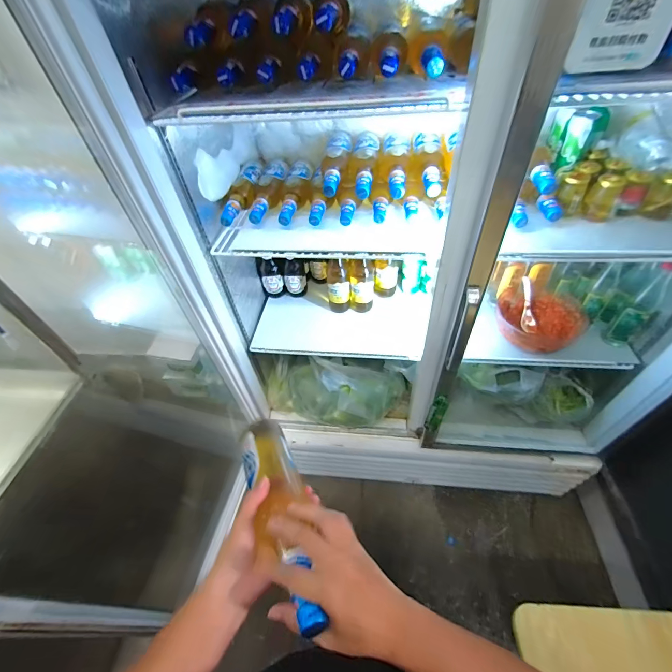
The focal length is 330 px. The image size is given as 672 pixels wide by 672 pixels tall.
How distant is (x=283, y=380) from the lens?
3.862ft

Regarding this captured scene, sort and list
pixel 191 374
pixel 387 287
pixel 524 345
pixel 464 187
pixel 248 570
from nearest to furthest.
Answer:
pixel 248 570 → pixel 464 187 → pixel 524 345 → pixel 387 287 → pixel 191 374

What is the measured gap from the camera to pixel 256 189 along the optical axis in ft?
2.719

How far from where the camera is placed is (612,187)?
0.648m

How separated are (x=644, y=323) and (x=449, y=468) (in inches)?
31.33

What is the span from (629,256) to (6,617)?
1.097 m

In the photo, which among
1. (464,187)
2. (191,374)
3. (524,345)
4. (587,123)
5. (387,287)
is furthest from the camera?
(191,374)

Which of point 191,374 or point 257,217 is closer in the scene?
point 257,217

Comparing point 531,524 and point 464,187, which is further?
point 531,524

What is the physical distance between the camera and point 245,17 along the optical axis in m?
0.555

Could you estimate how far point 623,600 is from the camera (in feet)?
3.499

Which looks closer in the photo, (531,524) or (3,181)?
(3,181)

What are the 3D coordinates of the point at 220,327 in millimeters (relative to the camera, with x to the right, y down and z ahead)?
(-296, -21, 839)

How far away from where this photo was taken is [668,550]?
101.6 cm

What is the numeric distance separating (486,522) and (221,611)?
4.090 feet

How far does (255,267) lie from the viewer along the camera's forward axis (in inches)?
41.00

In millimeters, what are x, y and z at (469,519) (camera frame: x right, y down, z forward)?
(522, 716, 1279)

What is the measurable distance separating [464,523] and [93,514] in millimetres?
1447

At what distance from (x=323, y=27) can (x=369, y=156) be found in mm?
257

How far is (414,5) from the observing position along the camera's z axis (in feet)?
2.225

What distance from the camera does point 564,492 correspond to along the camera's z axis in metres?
1.212

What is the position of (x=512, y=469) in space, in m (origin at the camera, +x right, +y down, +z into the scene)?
(0.637, 0.482, 1.181)

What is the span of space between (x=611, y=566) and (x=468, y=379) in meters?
0.854
